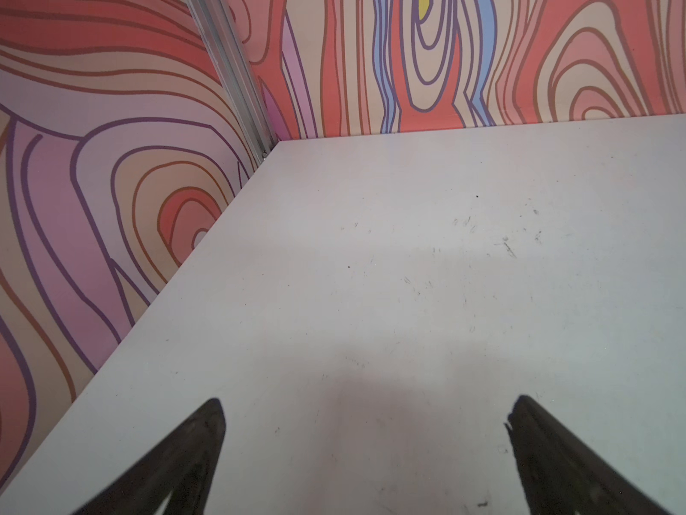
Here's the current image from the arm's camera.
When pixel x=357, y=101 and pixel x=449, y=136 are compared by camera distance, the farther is pixel x=357, y=101.
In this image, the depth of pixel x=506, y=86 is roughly 357 millimetres.
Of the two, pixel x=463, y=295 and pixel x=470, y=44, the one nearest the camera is pixel x=463, y=295.
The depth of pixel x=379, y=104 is 421 millimetres.
